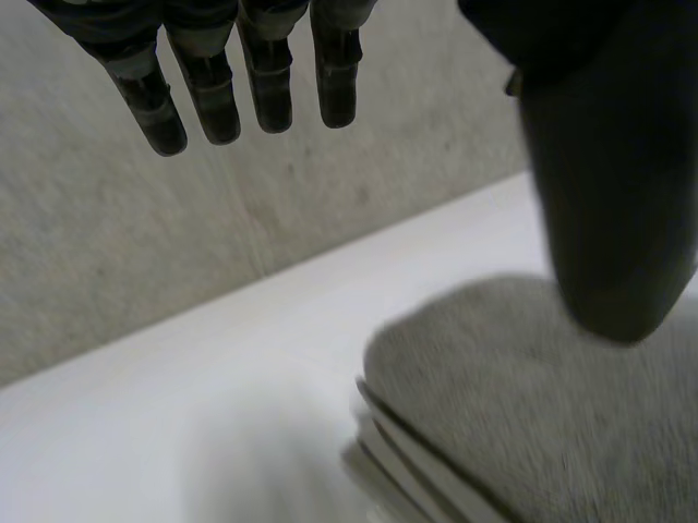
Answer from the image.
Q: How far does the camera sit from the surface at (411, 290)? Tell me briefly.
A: Relative to the camera, the surface at (411, 290) sits at a depth of 0.511 m.
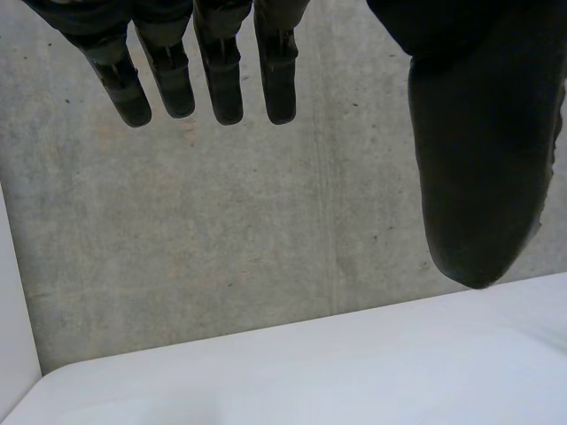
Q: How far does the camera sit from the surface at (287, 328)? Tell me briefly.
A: Relative to the camera, the surface at (287, 328) sits at a depth of 0.694 m.
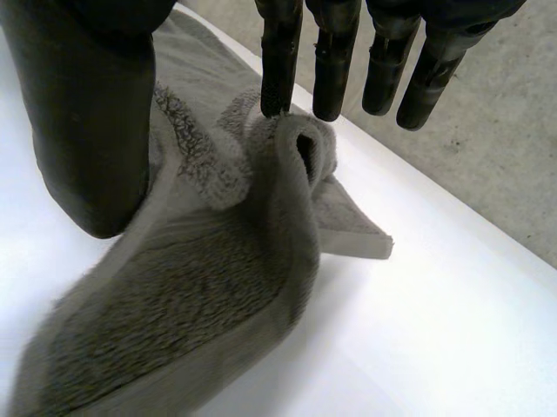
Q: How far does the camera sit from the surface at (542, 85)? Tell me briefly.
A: Relative to the camera, the surface at (542, 85) sits at a depth of 0.533 m.
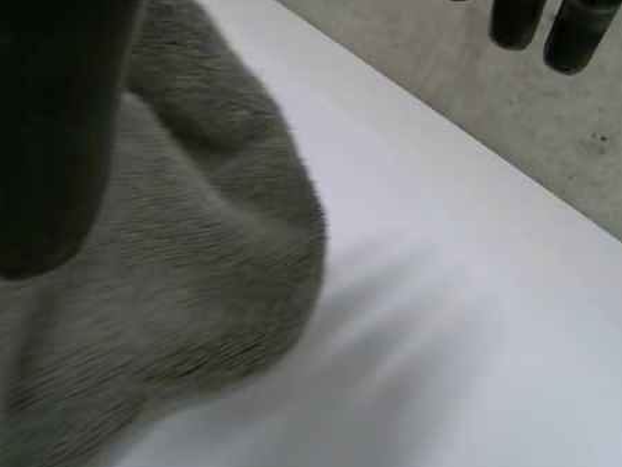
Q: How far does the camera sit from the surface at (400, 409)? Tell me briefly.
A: Relative to the camera, the surface at (400, 409) sits at a depth of 0.282 m.
